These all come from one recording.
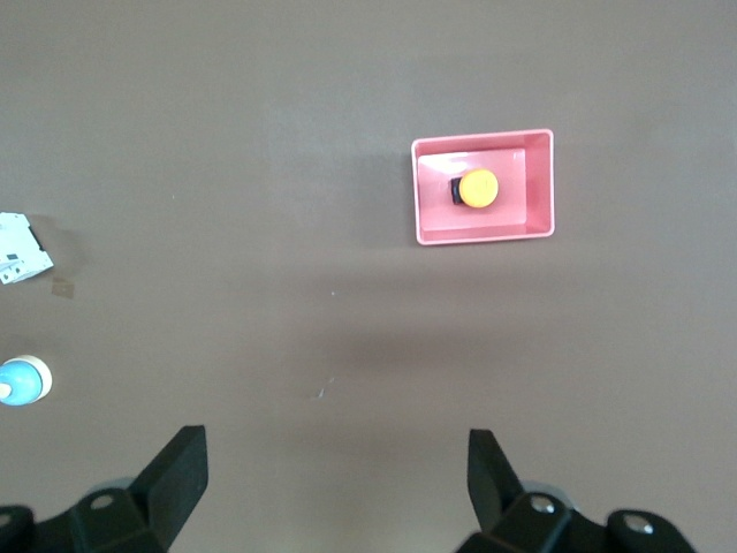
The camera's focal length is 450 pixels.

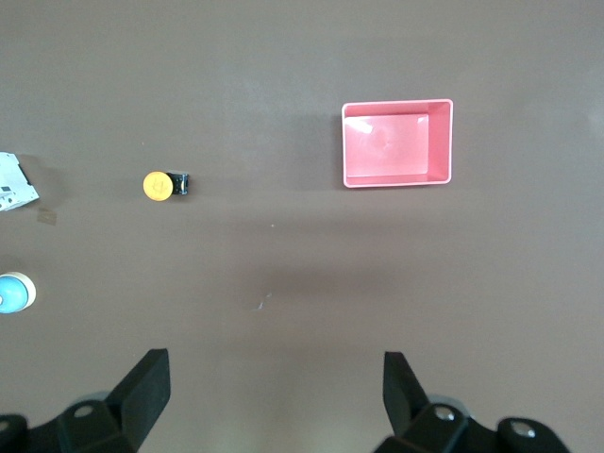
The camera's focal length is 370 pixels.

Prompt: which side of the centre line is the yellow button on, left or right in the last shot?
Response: left

